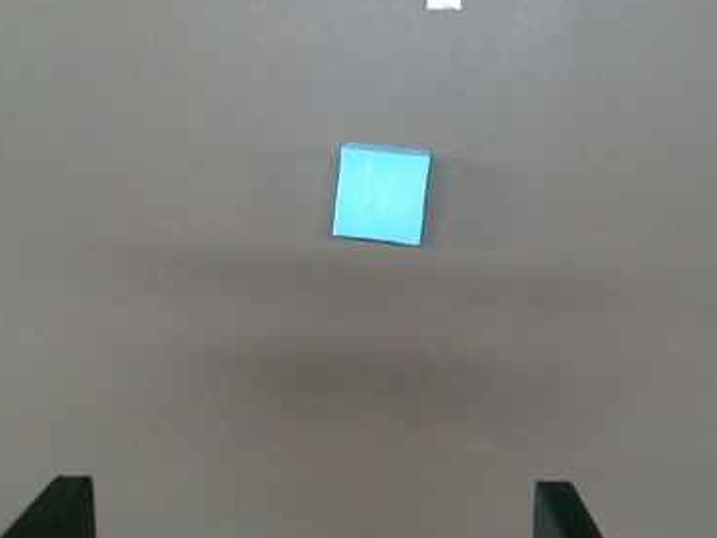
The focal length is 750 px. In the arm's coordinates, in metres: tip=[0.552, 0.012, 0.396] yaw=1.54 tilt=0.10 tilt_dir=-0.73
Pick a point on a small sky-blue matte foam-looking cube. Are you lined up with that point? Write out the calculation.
Small sky-blue matte foam-looking cube: at (382, 180)
Going straight down, the gripper lands at: (383, 217)
Offset right in the image ≈ -0.001 m
Offset up in the image ≈ 0.026 m
Image right, in the arm's axes = (cos(yaw), sin(yaw)) = (cos(1.54), sin(1.54)) = (0.031, 1.000)
Image up, in the arm's axes = (-sin(yaw), cos(yaw)) = (-1.000, 0.031)
Move = offset right * image right + offset up * image up = -0.001 * (0.031, 1.000) + 0.026 * (-1.000, 0.031) = (-0.026, 0.000) m
Target = tip + move = (0.552, 0.012) + (-0.026, 0.000) = (0.526, 0.012) m
Distance to move = sqrt((-0.026)^2 + 0.000^2) = 0.026 m
Lined up (within 0.02 m)? 0.026 >= 0.02, so no
